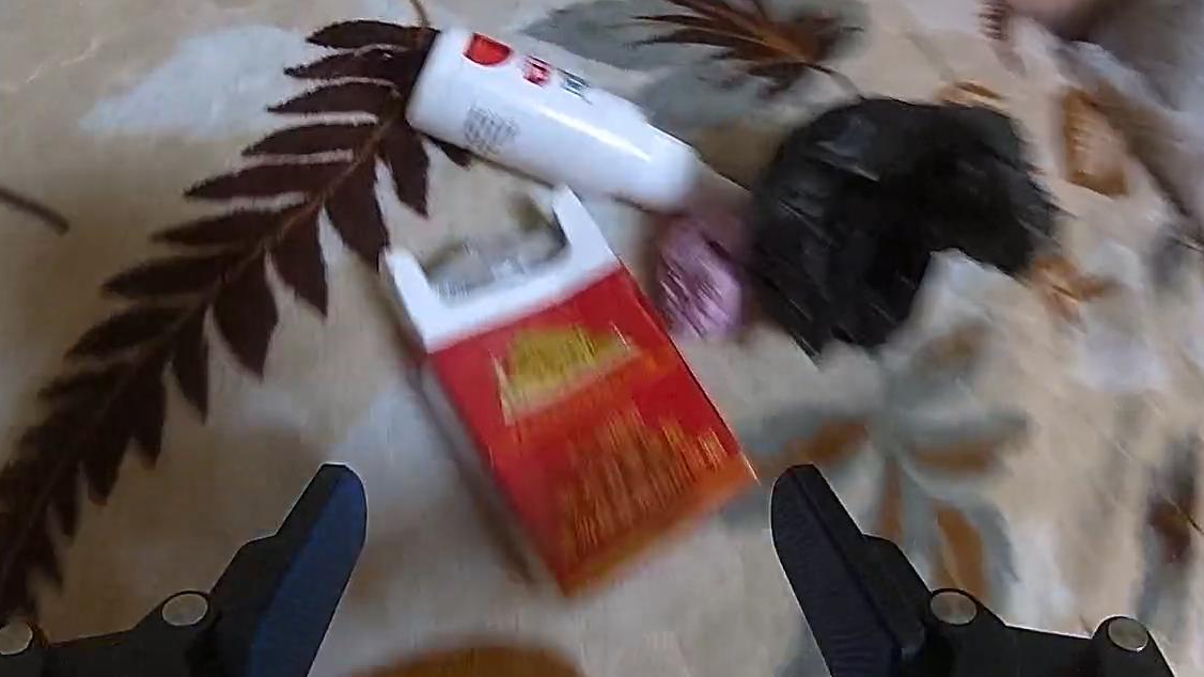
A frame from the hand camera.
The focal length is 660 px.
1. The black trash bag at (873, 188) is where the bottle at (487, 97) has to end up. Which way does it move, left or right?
right
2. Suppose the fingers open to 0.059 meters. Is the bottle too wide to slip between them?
nope
